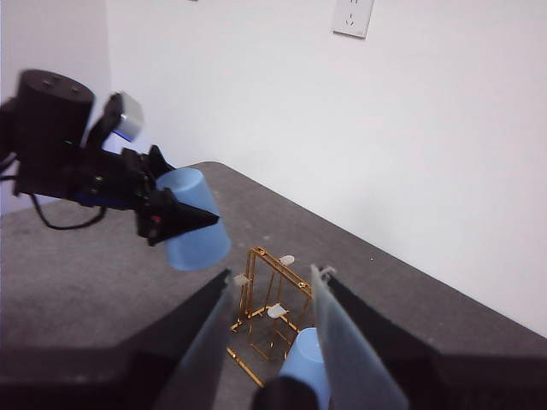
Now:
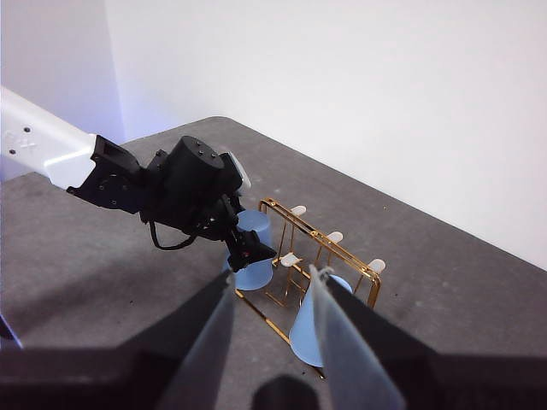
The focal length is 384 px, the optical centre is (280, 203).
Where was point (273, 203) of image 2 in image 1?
[262, 252]
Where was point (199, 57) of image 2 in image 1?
[197, 105]
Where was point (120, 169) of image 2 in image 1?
moved
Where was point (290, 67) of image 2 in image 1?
[283, 119]
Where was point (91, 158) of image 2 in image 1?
moved
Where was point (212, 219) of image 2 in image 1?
moved
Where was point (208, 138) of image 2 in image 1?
hidden
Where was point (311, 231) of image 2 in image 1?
[299, 283]
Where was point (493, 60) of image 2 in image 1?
[474, 125]
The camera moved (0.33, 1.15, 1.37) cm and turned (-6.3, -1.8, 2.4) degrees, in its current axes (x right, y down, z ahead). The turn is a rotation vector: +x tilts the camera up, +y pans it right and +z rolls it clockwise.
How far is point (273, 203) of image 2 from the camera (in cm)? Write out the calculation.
Same point in image 1: (262, 252)
Lens distortion: small
With the camera's turn undone = (262, 252) rotated by (6.3, 1.8, -2.4) degrees = (275, 210)
Parallax in y = 210 − 203 = 7 px, too small to triangulate
Depth ≈ 60.5 cm
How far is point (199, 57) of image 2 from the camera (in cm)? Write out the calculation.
Same point in image 1: (197, 105)
Lens distortion: small
With the camera's turn undone = (197, 105) rotated by (6.3, 1.8, -2.4) degrees = (202, 63)
Parallax in y = 63 − 57 = 6 px, too small to triangulate
Depth ≈ 114.9 cm
